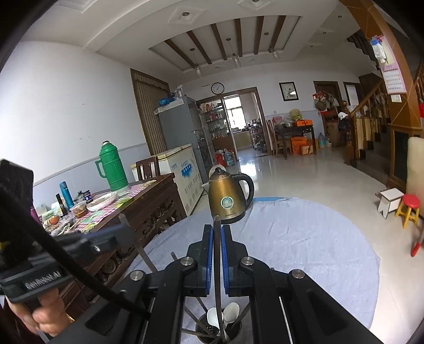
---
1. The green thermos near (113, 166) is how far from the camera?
Around 0.8 metres.
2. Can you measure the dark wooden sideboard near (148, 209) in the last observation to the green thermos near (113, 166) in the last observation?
Just about 0.4 metres.
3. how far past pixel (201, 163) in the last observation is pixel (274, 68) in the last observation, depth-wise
0.5 metres farther.
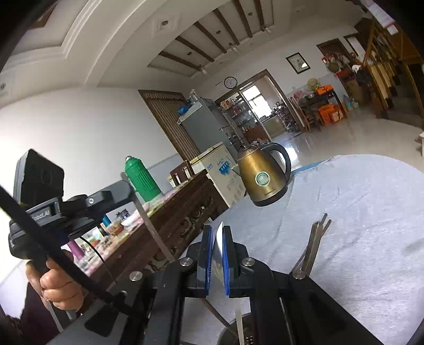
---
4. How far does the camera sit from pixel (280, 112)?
Roughly 4.2 metres from the viewpoint.
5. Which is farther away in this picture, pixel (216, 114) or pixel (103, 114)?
That would be pixel (216, 114).
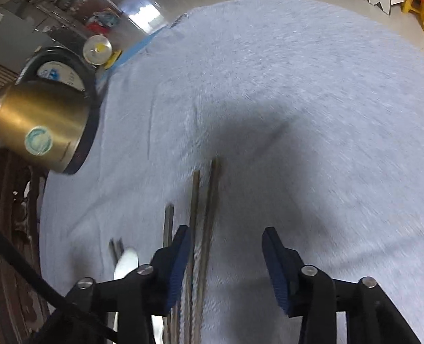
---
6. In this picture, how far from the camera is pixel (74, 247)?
0.3 metres.
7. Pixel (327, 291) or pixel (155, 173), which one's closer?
Closer: pixel (327, 291)
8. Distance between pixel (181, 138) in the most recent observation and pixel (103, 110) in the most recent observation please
That's roughly 0.2 metres.
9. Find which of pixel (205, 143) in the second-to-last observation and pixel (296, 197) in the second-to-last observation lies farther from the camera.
Pixel (205, 143) in the second-to-last observation sits farther back.
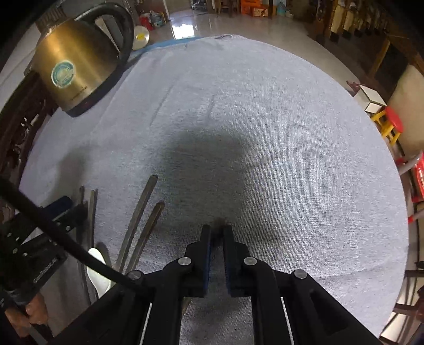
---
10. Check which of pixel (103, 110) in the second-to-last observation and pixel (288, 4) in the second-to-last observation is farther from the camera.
I'd go with pixel (103, 110) in the second-to-last observation.
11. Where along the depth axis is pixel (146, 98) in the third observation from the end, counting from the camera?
That's 2.5 metres.
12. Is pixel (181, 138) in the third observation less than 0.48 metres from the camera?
Yes.
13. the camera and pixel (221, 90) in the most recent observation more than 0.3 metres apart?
No.
